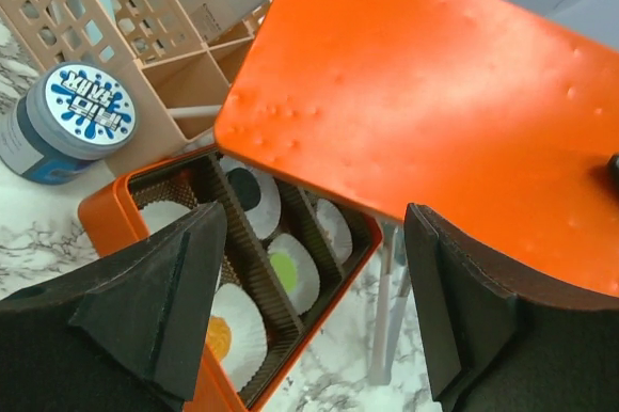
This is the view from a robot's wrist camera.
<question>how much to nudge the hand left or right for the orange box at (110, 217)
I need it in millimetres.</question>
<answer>Left 150 mm</answer>
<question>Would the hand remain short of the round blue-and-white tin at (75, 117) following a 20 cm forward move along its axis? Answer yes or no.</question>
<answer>No</answer>
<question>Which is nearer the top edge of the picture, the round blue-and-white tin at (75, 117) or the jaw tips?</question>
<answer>The round blue-and-white tin at (75, 117)</answer>
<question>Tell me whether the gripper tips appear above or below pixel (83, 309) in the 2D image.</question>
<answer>Above</answer>
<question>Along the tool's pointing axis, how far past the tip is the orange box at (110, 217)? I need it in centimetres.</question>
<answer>Around 7.6 cm</answer>
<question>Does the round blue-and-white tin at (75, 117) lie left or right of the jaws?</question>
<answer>Left</answer>
